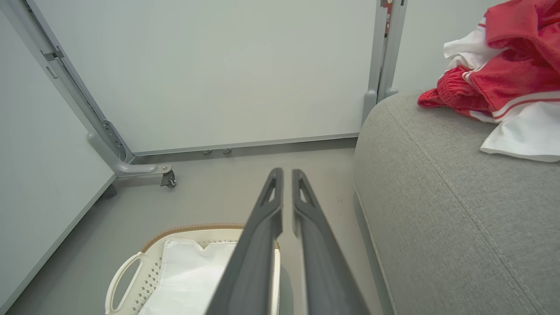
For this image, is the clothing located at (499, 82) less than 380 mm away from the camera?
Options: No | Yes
Yes

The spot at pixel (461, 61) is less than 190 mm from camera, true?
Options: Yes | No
No

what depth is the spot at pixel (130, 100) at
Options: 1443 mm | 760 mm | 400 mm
760 mm

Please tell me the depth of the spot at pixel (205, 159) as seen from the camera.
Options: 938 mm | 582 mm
938 mm

